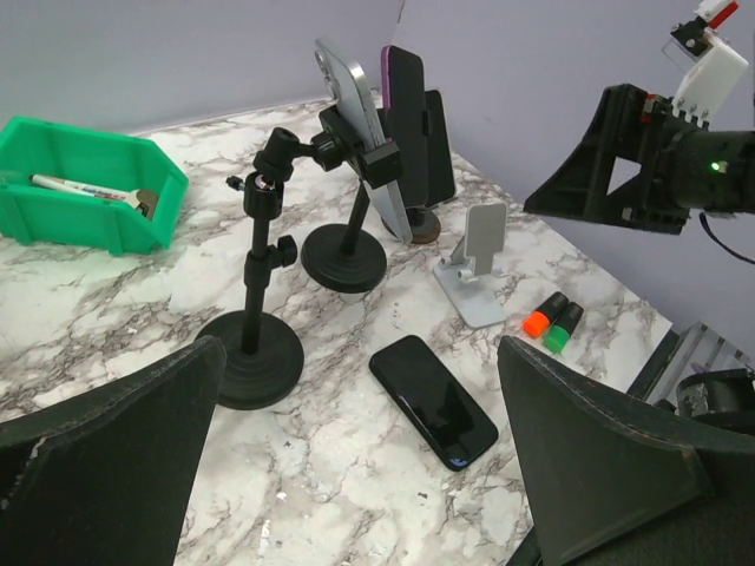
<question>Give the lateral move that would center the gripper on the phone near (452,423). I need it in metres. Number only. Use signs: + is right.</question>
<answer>0.081</answer>
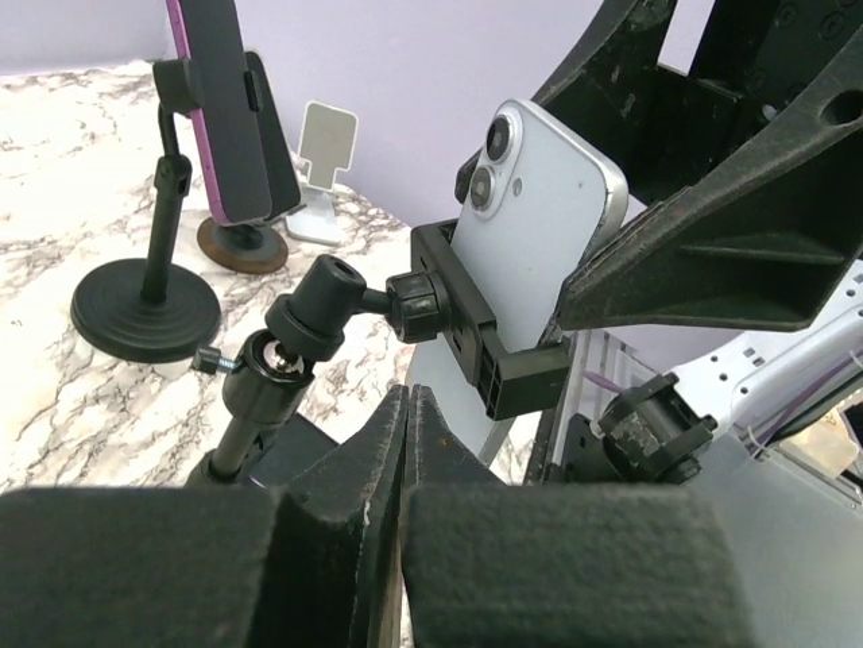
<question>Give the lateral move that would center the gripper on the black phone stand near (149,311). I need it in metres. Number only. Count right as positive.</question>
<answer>-0.227</answer>
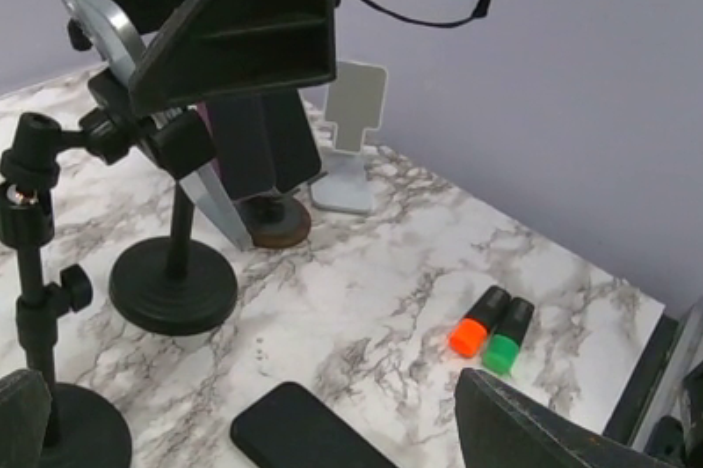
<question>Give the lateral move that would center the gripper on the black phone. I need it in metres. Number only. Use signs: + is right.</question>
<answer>0.033</answer>
